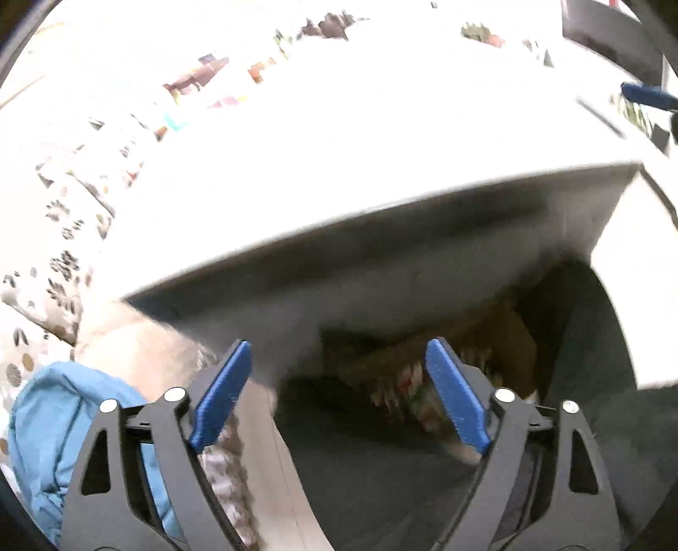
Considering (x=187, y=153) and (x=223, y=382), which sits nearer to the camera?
(x=223, y=382)

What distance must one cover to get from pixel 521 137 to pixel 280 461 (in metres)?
0.866

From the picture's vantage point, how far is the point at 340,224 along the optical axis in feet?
0.522

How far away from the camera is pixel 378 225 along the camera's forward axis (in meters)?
0.168

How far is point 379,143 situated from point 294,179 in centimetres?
7.6

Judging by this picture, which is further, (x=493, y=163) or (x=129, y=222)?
(x=129, y=222)

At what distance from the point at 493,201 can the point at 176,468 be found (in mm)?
225

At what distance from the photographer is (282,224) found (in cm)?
16.0

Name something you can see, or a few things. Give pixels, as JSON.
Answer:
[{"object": "cardboard box", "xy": [478, 338]}]

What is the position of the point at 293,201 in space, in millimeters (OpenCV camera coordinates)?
(-31, -51, 171)

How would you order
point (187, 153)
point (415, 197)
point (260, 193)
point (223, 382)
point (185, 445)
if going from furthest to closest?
point (187, 153), point (260, 193), point (415, 197), point (223, 382), point (185, 445)

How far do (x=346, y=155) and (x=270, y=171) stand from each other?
0.064m

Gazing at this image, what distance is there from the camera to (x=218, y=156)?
24.8cm

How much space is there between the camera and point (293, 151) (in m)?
0.211

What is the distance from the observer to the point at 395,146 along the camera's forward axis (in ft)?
0.613

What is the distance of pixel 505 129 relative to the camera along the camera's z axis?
0.183 meters

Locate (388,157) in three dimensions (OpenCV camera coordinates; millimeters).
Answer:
(37, -88, 180)

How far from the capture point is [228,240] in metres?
0.163
